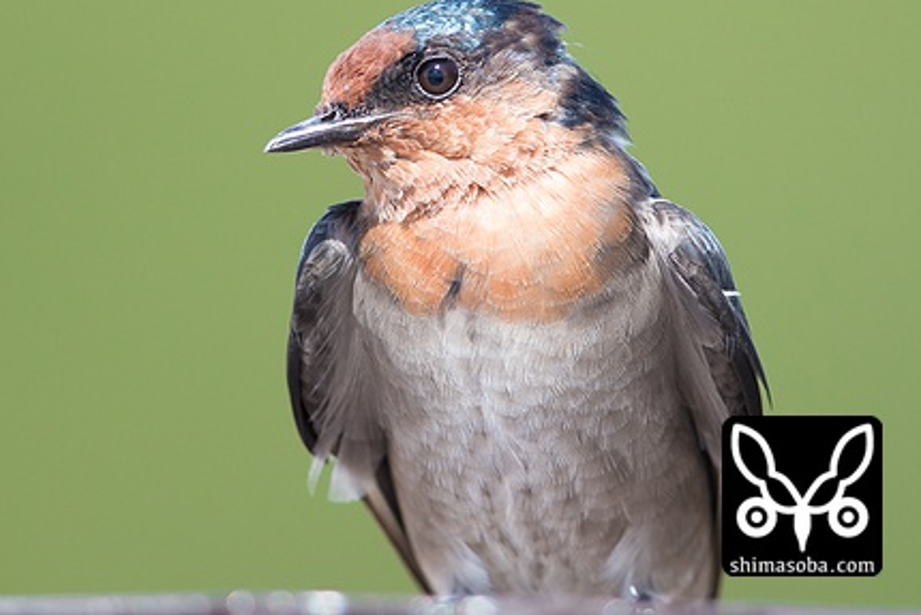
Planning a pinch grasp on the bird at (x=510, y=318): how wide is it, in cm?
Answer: 4.3
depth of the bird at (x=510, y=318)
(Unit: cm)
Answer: 24.0
